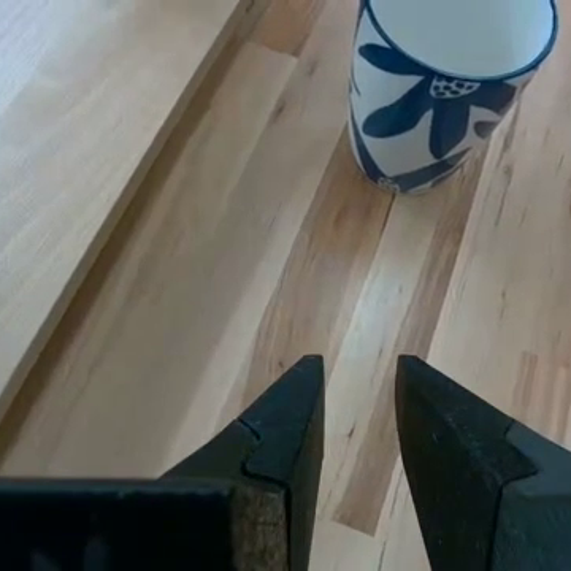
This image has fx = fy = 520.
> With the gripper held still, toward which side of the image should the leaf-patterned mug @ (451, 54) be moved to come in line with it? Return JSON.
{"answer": "left"}
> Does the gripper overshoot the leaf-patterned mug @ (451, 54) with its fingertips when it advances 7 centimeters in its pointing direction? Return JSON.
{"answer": false}
